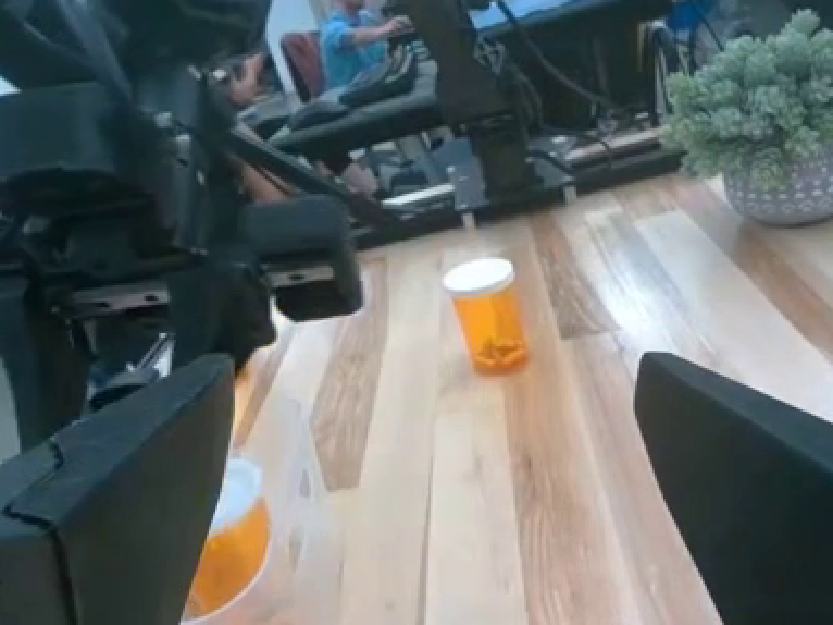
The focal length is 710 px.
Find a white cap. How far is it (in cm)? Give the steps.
Position in the image: (481, 277)
Opposite edges: (444, 285), (514, 271)
Size in pixels = √((514 − 444)² + (285 − 271)²) = 71 px
True size ≈ 4.6 cm
Distance from the camera = focal length × true size / size in pixels = 710 × 4.6 / 71 = 46.0 cm
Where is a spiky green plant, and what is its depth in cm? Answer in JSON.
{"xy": [790, 94], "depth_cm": 45.2}
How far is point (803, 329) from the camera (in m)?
0.407
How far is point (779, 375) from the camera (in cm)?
37.6
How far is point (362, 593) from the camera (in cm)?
32.8
